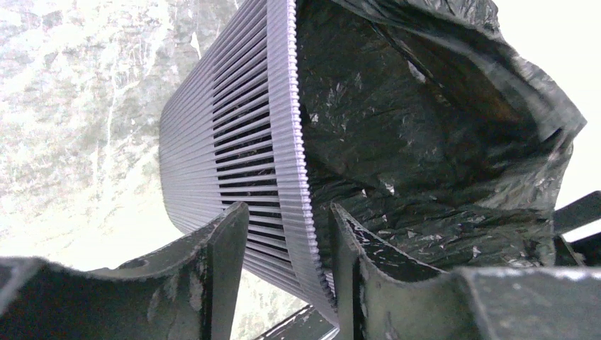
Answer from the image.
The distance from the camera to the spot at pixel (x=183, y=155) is 29.0 centimetres.
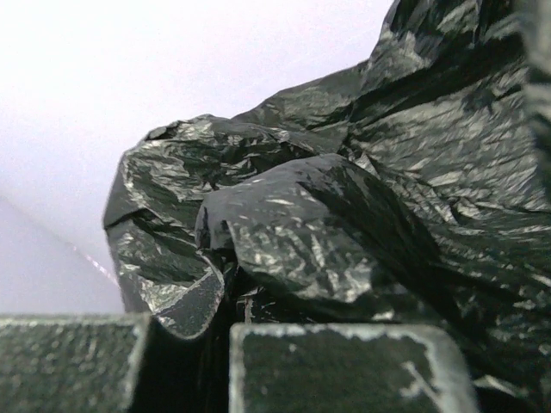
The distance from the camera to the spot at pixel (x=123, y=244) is 18.9 centimetres.
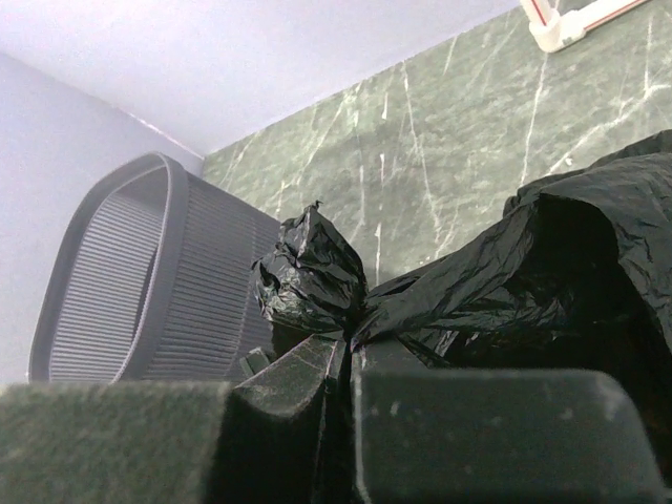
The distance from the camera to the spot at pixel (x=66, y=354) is 51.0 centimetres.
